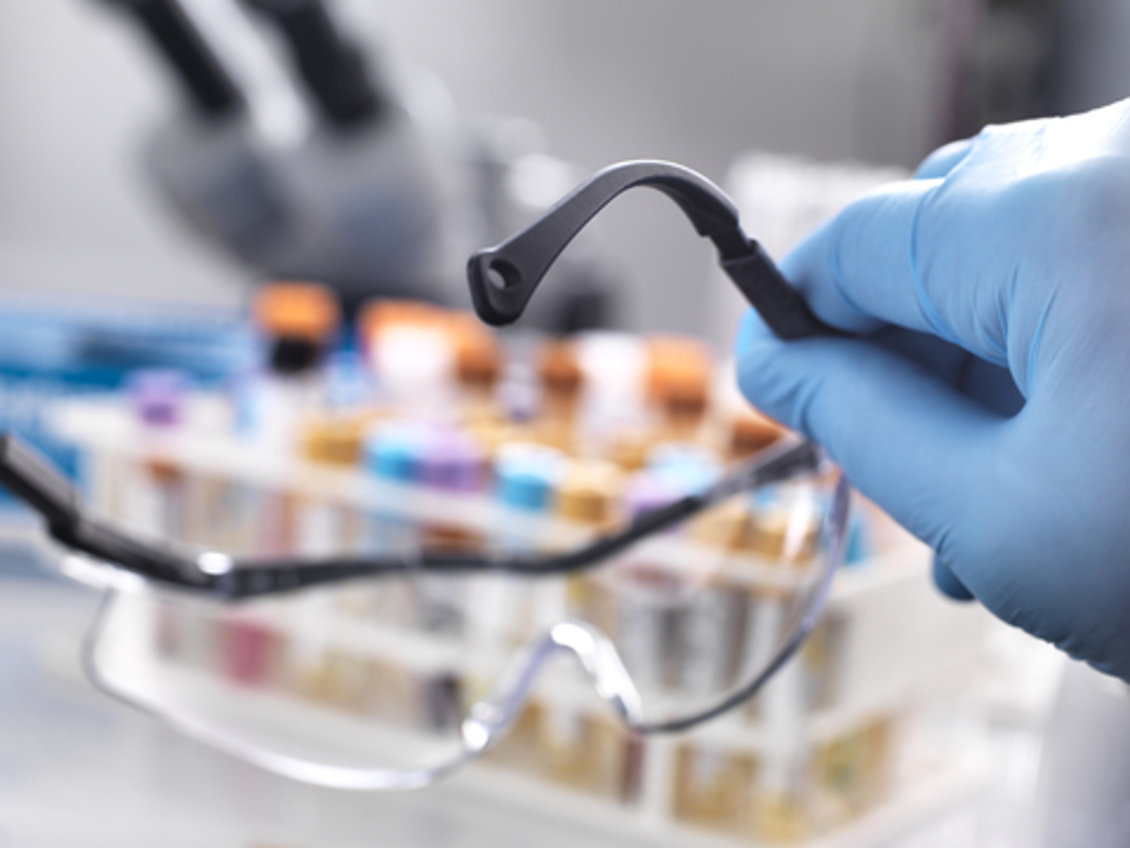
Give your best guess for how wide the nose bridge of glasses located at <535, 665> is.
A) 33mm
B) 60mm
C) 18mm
A
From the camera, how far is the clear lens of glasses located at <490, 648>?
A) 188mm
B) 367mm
B
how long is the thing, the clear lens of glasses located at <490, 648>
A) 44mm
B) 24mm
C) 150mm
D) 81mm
C
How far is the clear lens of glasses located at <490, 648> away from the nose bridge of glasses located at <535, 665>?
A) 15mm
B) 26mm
B
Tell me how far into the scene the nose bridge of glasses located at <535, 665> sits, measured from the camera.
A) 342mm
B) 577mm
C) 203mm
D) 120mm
A
